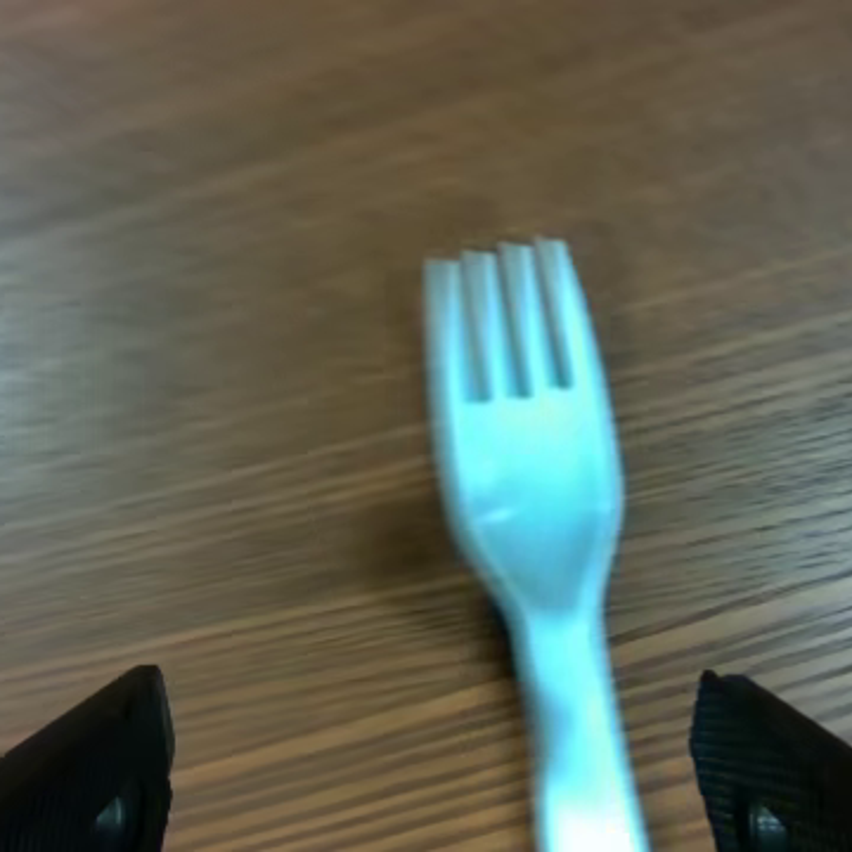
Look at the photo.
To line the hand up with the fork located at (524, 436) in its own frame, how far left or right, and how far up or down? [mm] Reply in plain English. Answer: The sideways and vertical offset from the gripper's axis to the fork located at (524, 436) is 11 mm right and 21 mm up.
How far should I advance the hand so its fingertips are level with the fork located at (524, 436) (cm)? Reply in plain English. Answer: The fingertips would come level with the fork located at (524, 436) after a forward move of 3.3 cm.
